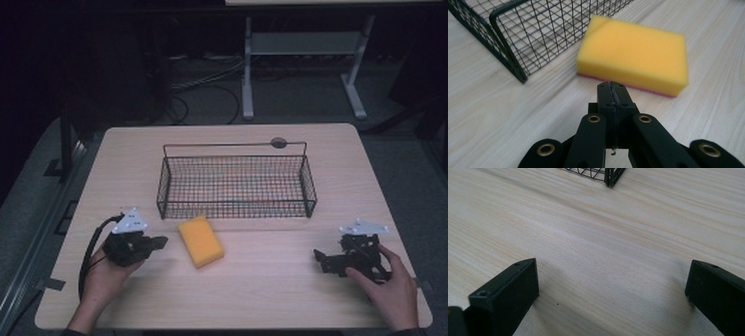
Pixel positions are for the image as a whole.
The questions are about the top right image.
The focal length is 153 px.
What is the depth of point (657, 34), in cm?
16.8
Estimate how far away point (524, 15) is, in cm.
21.3
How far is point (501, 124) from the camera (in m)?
0.141
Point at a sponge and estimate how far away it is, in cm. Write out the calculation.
Pixel: (636, 63)
Opposite edges: (582, 42), (687, 68)
Size in pixels = sqrt((687 - 582)^2 + (68 - 42)^2) = 108 px
Actual size: about 10.8 cm
Depth = focal length * actual size / size in pixels = 153 * 10.8 / 108 = 15.3 cm
